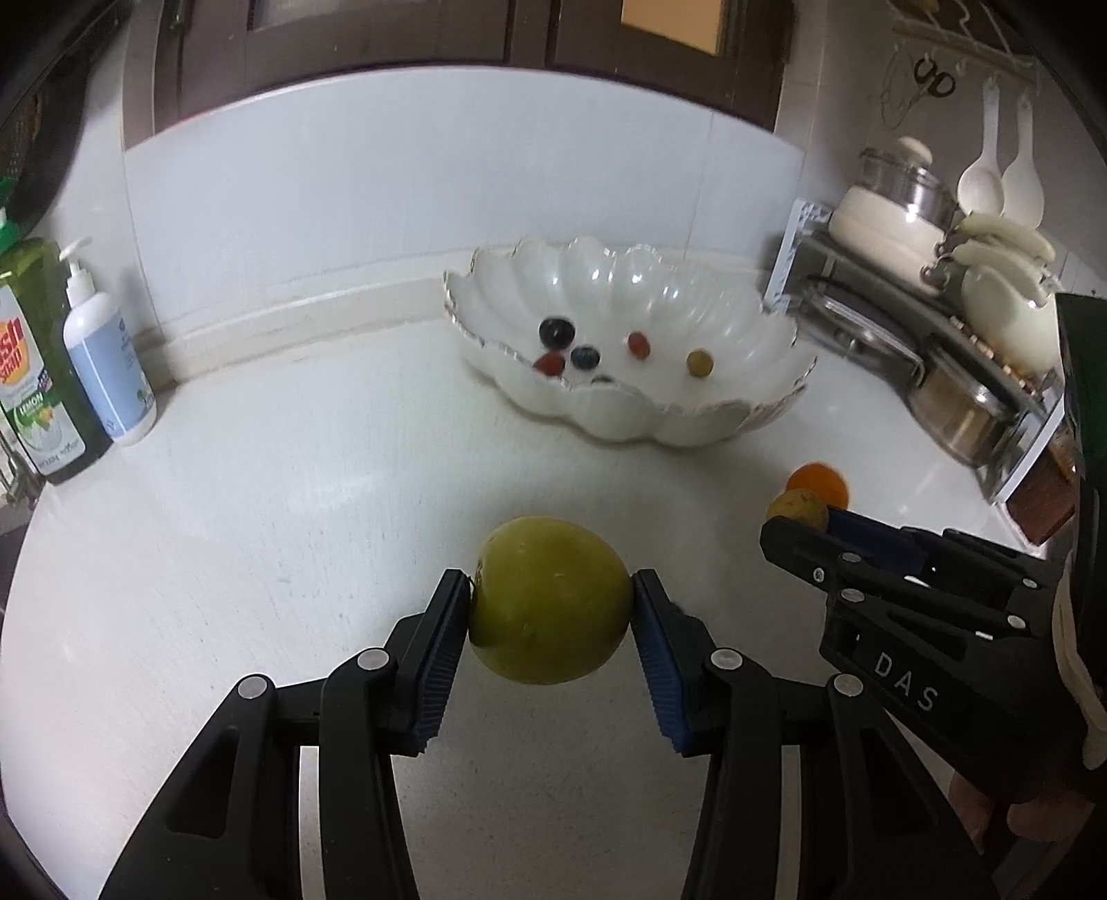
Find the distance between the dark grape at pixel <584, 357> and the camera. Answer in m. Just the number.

0.314

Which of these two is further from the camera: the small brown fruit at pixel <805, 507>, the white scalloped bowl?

white scalloped bowl

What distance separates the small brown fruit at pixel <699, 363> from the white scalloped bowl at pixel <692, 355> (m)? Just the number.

0.009

